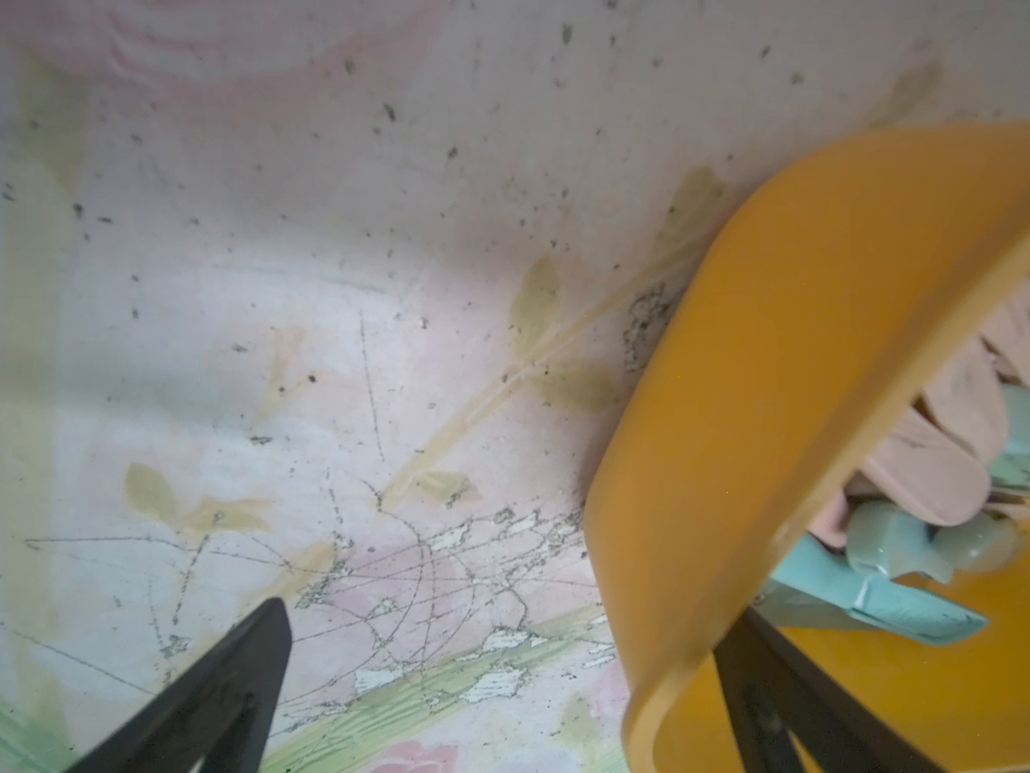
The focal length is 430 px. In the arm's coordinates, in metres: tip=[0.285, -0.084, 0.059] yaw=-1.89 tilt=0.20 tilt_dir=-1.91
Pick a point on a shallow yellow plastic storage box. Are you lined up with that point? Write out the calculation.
Shallow yellow plastic storage box: pixel (859, 267)
Where the gripper would land: (475, 480)
Gap right in the picture ≈ 0.054 m
Gap up in the picture ≈ 0.072 m
Picture right, in the arm's axes = (cos(yaw), sin(yaw)) = (cos(-1.89), sin(-1.89)) = (-0.314, -0.949)
Picture up, in the arm's axes = (-sin(yaw), cos(yaw)) = (0.949, -0.314)
Move = gap right · picture right + gap up · picture up = 0.054 · (-0.314, -0.949) + 0.072 · (0.949, -0.314) = (0.051, -0.074) m
New position = tip + move = (0.285, -0.084) + (0.051, -0.074) = (0.336, -0.158) m
Distance to move = √(0.051² + (-0.074)²) = 0.090 m
Lined up (within 0.02 m)? 0.090 ≥ 0.02, so no
